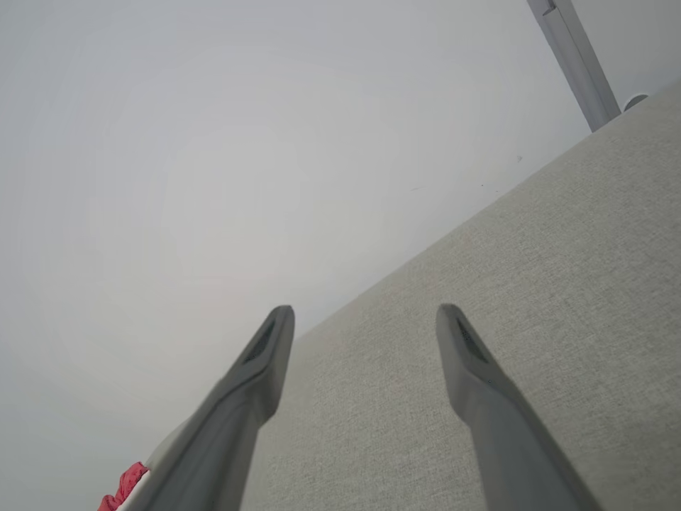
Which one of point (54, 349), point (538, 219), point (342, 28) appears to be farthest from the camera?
point (54, 349)

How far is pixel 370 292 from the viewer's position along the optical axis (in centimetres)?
45.7

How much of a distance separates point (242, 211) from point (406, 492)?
18.23 inches

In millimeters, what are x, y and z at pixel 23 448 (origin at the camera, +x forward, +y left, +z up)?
(867, 792, -483)

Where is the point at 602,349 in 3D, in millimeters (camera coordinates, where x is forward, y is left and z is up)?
(193, -152, -55)

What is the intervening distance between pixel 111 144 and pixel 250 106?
0.225m

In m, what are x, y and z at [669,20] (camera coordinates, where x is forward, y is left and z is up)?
(0.451, -0.471, 0.339)

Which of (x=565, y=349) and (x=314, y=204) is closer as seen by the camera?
(x=565, y=349)

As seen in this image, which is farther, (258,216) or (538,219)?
(258,216)

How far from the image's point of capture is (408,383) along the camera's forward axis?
284 millimetres

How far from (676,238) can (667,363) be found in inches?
3.55

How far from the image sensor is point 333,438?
30.6cm

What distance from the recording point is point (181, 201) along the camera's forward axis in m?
0.571

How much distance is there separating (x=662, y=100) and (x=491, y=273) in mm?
250

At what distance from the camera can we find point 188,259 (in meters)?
0.617

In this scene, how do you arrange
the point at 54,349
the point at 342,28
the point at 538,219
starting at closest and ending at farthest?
the point at 538,219 → the point at 342,28 → the point at 54,349

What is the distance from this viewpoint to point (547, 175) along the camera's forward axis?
13.83 inches

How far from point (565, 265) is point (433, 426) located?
0.152m

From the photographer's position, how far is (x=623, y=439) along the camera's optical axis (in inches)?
6.33

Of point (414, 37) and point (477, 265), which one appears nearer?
point (477, 265)

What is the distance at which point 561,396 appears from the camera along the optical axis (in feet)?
0.633

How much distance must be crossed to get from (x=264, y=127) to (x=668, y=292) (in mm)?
489

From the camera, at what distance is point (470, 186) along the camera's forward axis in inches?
21.16
